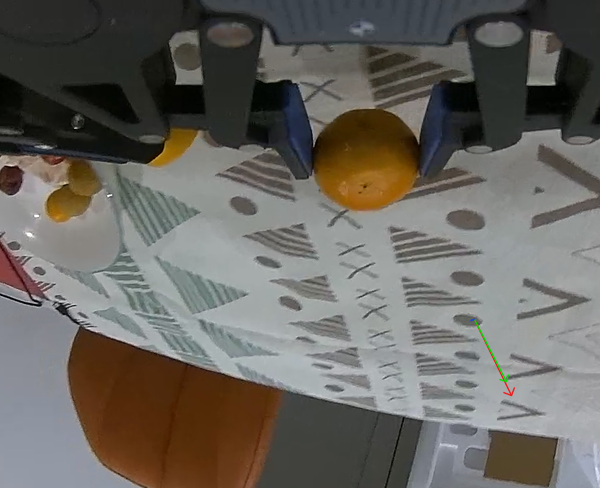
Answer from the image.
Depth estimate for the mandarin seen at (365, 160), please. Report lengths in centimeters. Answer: I'd say 13.1 centimetres.
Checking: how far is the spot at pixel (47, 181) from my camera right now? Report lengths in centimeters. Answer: The spot at pixel (47, 181) sits about 28.6 centimetres away.
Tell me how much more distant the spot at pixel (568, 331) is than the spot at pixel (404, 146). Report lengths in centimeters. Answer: It's 11.2 centimetres farther away.
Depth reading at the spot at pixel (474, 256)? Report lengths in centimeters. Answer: It's about 22.6 centimetres away.
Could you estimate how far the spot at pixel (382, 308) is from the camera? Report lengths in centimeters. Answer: Close to 29.5 centimetres.
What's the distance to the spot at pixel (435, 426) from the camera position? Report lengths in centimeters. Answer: Roughly 150.0 centimetres.
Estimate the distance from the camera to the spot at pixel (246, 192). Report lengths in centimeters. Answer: I'd estimate 25.4 centimetres.
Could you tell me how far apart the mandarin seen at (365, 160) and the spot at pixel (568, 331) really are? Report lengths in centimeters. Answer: Roughly 20.2 centimetres.
